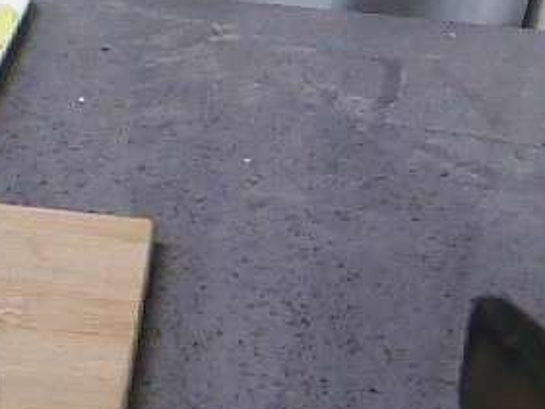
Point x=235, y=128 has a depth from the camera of 58.1 centimetres.
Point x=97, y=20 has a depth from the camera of 69.2 centimetres.
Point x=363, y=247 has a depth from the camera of 49.5 centimetres.
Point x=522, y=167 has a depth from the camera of 58.6 centimetres.
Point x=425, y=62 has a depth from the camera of 70.0 centimetres.
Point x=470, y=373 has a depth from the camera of 11.5 centimetres.
